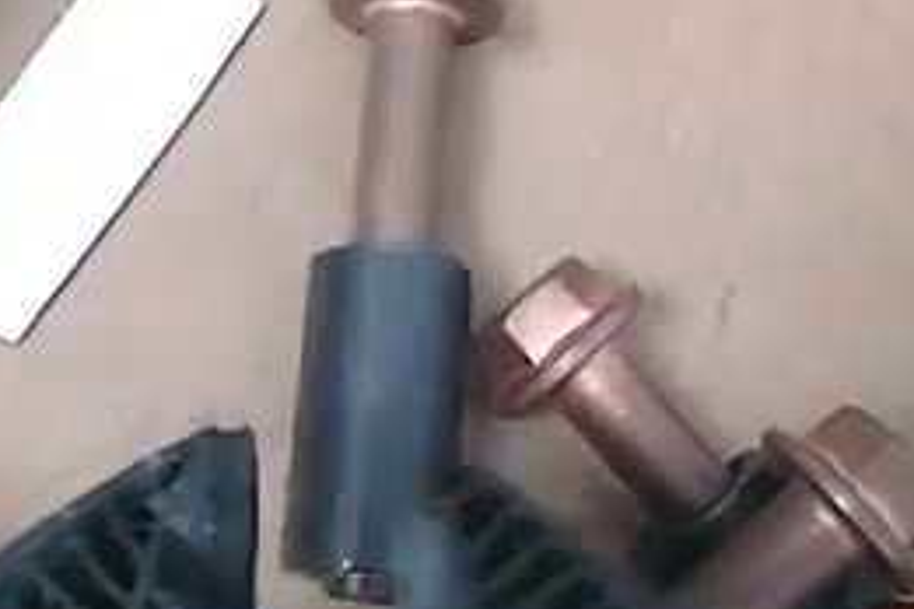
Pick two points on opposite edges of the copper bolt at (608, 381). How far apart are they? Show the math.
True span ≈ 2.9 cm
Endpoints: (505, 310), (724, 462)
Apparent span = √((724 - 505)² + (462 - 310)²) = 267 px
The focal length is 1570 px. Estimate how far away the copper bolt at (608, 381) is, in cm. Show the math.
Distance from the camera = focal length · true span / apparent span = 1570 · 2.9 / 267 = 17.1 cm
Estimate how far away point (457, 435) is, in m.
0.163
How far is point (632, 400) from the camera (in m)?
0.169
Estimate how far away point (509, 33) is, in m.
0.193
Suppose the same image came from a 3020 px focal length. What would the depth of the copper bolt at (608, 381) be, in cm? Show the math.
Distance from the camera = focal length · true span / apparent span = 3020 · 2.9 / 267 = 32.8 cm
